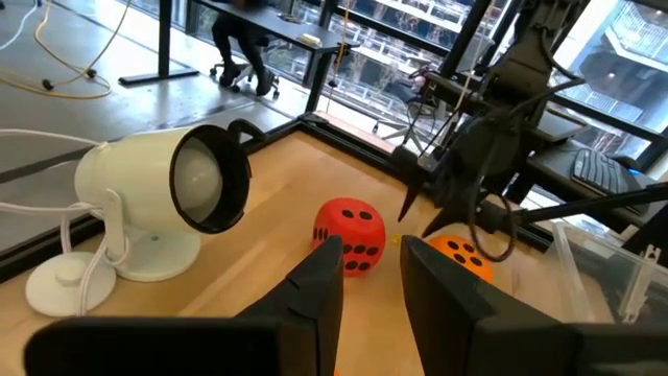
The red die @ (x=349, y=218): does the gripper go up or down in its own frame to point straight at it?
down
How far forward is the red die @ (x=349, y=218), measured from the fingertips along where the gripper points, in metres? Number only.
0.343
